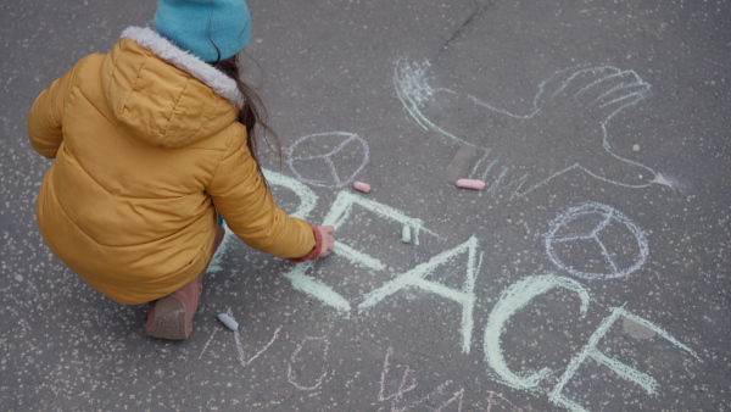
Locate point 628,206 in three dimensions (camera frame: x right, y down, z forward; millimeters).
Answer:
(1068, 2, 2744)

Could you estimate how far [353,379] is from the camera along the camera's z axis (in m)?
2.31

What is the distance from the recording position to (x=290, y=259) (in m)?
2.49

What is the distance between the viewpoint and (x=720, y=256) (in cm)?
263

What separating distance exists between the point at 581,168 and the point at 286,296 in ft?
4.43

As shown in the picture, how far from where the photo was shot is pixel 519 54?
3211mm

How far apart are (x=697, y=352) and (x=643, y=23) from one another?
173 centimetres

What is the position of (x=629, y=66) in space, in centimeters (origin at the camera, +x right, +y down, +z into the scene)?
(125, -66, 320)

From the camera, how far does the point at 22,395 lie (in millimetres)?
2258

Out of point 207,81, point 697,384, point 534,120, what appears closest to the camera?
point 207,81

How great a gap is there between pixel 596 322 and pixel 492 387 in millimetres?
470

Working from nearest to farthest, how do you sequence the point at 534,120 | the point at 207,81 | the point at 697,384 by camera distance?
the point at 207,81 → the point at 697,384 → the point at 534,120

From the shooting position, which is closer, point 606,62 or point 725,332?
point 725,332

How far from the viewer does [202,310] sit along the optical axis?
2457 mm

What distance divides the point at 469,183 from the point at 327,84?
0.83m

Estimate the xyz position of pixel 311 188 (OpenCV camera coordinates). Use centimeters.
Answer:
(-22, -7, 277)

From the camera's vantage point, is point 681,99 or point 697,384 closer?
point 697,384

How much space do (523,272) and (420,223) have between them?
0.44 m

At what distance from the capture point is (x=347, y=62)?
318 centimetres

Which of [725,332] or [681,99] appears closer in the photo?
[725,332]

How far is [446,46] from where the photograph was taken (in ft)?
10.6

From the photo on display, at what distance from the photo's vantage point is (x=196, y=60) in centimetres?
170

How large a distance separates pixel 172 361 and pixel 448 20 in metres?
2.06
